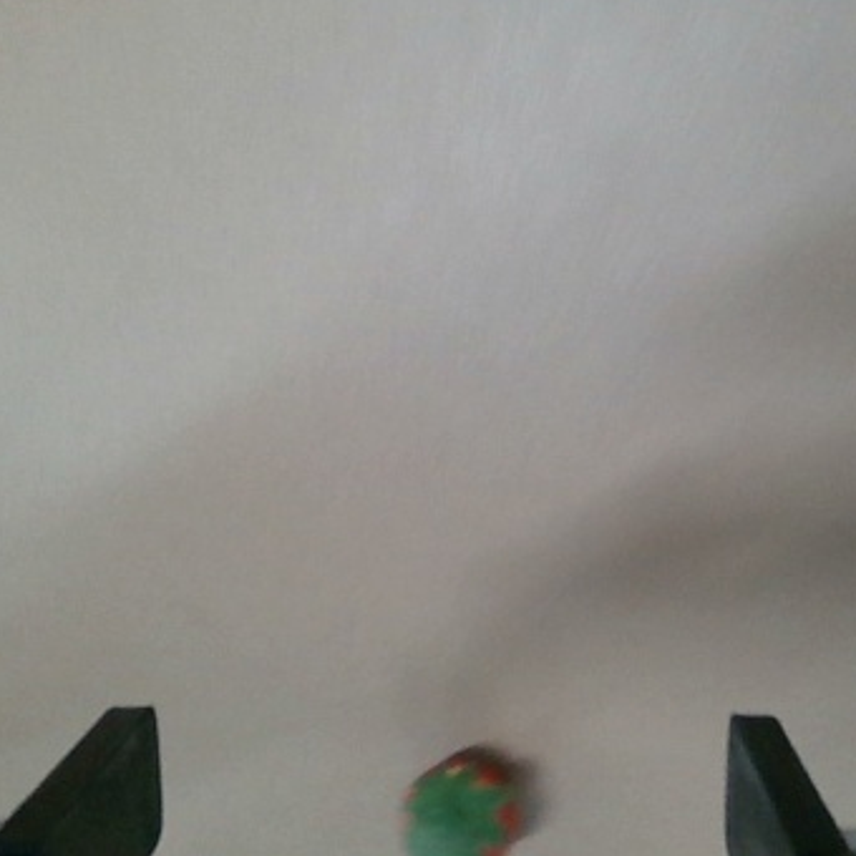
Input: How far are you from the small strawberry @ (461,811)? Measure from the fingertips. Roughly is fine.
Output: 0.12 m in a straight line.
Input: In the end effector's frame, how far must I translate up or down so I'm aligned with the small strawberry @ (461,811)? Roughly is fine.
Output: Shift 0.07 m down.
